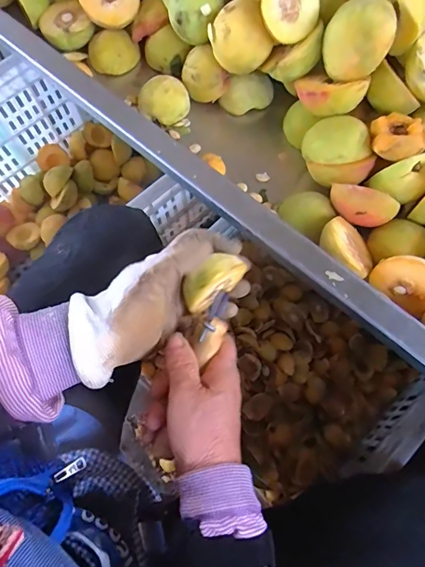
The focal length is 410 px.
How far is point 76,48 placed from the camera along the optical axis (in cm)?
47.3

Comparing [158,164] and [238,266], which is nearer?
[238,266]

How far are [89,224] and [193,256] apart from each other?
0.113m

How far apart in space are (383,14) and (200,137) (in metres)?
0.227

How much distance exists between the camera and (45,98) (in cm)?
75.2

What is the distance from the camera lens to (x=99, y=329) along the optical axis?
29.1 centimetres

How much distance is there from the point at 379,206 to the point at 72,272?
0.872ft

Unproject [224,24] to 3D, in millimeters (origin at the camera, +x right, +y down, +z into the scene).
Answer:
(11, -240, 380)

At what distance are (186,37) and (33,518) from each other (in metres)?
0.444

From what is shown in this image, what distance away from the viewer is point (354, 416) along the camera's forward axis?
575 millimetres

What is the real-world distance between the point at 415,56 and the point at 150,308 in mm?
314

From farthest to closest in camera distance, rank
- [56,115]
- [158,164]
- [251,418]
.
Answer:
[56,115] > [251,418] > [158,164]

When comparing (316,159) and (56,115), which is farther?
(56,115)

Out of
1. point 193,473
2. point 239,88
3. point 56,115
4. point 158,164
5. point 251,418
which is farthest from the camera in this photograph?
point 56,115

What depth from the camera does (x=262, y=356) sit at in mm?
579

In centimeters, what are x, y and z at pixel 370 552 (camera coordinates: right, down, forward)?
(10.6, 18.0, 27.5)

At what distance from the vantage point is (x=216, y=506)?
0.829ft

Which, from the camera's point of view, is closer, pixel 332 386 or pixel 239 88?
pixel 239 88

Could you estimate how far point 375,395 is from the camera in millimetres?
599

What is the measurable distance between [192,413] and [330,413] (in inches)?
13.77

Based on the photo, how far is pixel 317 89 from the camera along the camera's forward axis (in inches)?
14.58

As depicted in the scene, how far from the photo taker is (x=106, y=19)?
0.450 m

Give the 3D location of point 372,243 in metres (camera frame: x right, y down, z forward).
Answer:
(0.149, -0.038, 0.382)
